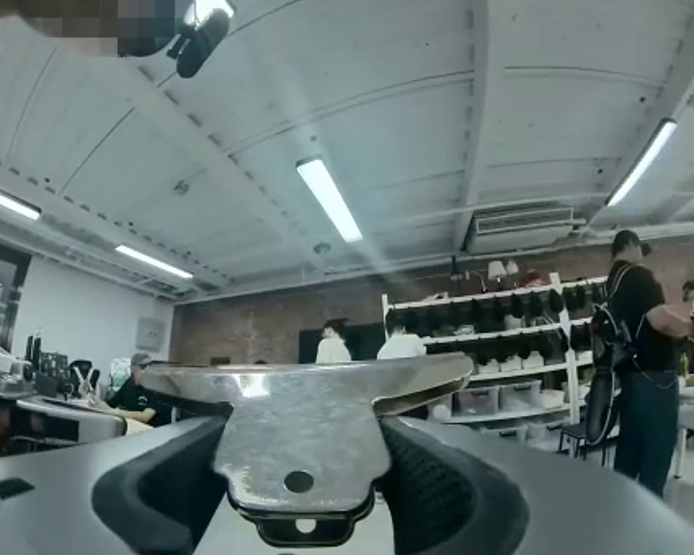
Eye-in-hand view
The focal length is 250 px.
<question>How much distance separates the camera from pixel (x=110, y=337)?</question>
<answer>3.26 metres.</answer>
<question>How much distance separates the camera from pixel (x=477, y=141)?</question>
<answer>1.74 metres.</answer>
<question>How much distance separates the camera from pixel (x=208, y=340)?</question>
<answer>4.15 metres.</answer>
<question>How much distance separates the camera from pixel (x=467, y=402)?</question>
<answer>2.26 metres.</answer>
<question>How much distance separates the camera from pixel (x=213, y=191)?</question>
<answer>2.21 metres.</answer>
